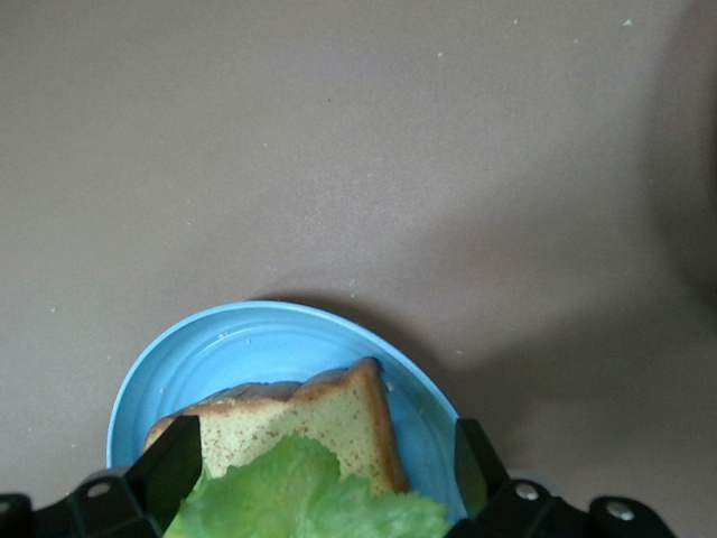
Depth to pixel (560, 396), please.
The depth is 191 mm.
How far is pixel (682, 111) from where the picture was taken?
163 mm.
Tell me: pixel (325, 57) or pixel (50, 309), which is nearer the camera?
Pixel (325, 57) is nearer.
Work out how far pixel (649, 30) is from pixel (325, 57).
About 131 mm.
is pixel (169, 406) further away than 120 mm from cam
Yep
